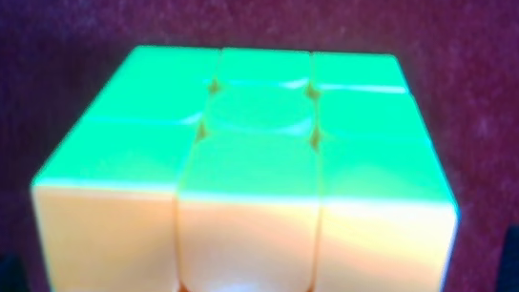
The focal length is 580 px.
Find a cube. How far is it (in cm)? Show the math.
Location: (248, 212)
Endpoints: (178, 219), (317, 219)
Span in the image = 317 - 178 = 139 px
Physical span ≈ 1.9 cm
Distance from the camera = focal length * physical span / span in the image = 580 * 1.9 / 139 = 7.9 cm
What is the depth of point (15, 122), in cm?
13.7
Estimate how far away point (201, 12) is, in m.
0.12
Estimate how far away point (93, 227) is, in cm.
8.0
